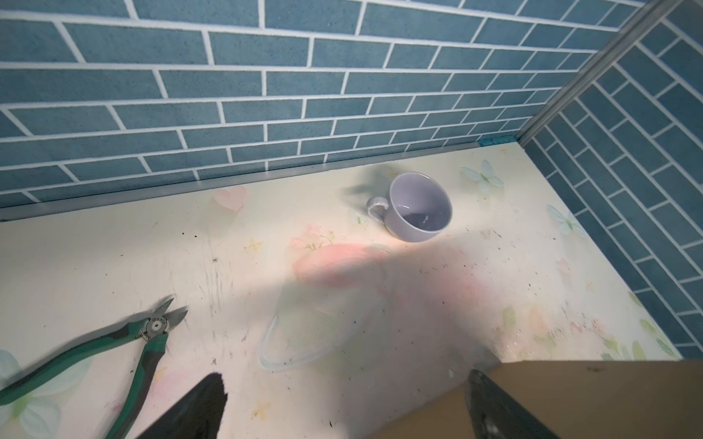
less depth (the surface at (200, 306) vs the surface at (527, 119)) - The surface at (200, 306)
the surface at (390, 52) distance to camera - 37.8 centimetres
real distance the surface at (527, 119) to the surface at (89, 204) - 103.5 centimetres
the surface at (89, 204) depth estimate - 37.7 centimetres
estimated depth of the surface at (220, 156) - 42.4 centimetres
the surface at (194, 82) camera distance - 31.3 centimetres
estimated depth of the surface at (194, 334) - 33.5 centimetres
